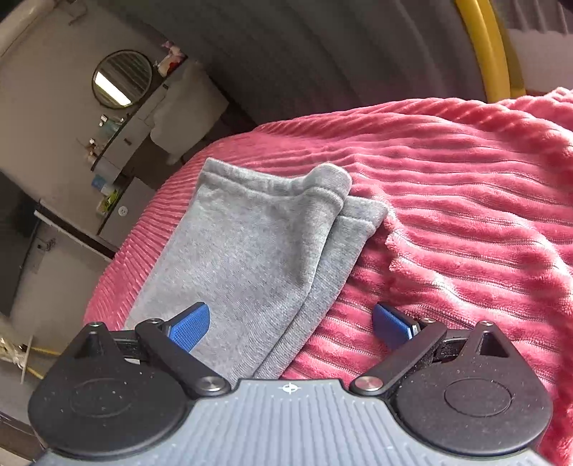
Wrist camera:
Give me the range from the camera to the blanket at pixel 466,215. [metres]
Roughly 0.131 metres.
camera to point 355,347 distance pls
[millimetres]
I'd estimate 138 millimetres.
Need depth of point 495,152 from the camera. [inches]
Approximately 5.2 inches.
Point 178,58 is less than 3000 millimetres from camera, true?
Yes.
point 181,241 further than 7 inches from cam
Yes.
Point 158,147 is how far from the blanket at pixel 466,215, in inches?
Approximately 63.3 inches.
